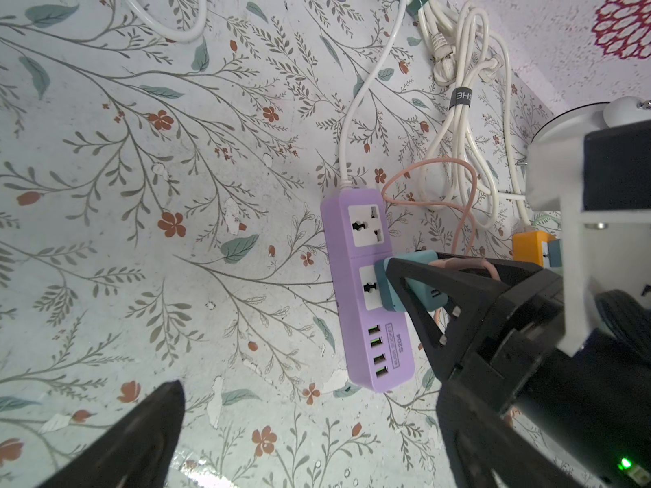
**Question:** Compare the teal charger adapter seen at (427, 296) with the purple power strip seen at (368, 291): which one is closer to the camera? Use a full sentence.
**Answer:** In this photo, of the teal charger adapter seen at (427, 296) and the purple power strip seen at (368, 291), the one closer to the camera is the teal charger adapter.

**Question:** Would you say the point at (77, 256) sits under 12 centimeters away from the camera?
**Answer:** no

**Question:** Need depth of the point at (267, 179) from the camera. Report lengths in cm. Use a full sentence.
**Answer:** Along the camera's viewing axis, the point at (267, 179) is 22.9 centimeters out.

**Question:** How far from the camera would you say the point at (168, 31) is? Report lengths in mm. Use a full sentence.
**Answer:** Measured from the camera, the point at (168, 31) is 197 millimeters away.

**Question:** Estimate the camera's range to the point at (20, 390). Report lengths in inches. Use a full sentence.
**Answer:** From the lens, the point at (20, 390) is about 5.7 inches away.

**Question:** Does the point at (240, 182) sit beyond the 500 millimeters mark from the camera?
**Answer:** no

